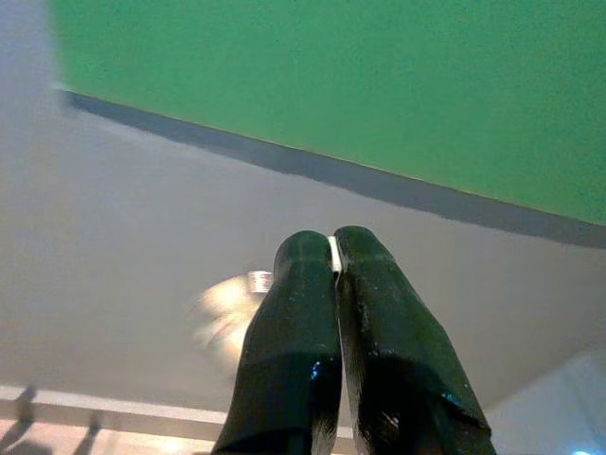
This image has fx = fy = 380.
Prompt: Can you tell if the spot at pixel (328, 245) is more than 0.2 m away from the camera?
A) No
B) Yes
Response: A)

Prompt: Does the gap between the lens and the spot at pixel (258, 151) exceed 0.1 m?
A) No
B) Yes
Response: B)

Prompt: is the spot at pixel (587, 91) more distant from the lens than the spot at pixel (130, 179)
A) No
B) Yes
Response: A)

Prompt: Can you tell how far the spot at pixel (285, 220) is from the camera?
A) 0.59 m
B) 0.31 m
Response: B)

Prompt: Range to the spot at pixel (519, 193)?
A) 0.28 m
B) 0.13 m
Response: A)

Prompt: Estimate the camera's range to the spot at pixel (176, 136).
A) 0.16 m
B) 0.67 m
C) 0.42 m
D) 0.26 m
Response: D)

